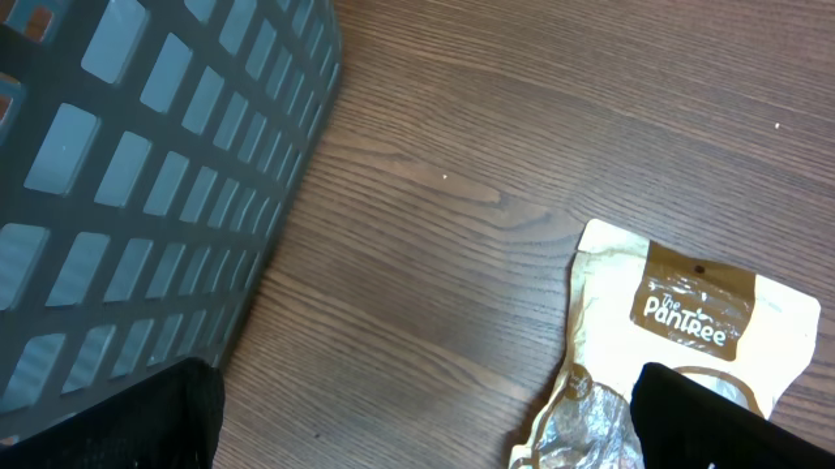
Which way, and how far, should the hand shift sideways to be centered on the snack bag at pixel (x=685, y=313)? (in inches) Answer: Right by 6.8in
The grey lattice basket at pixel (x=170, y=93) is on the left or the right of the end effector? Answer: Left
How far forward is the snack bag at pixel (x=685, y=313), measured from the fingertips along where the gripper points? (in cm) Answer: 15.2cm
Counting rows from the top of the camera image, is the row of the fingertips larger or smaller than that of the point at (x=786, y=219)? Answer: Larger
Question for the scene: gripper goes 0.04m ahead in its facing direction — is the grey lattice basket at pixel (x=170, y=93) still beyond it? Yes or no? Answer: Yes
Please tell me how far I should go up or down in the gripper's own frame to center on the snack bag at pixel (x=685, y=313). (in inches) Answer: Down by 3.7in
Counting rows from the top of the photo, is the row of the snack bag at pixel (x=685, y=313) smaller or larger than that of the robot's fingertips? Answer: Smaller
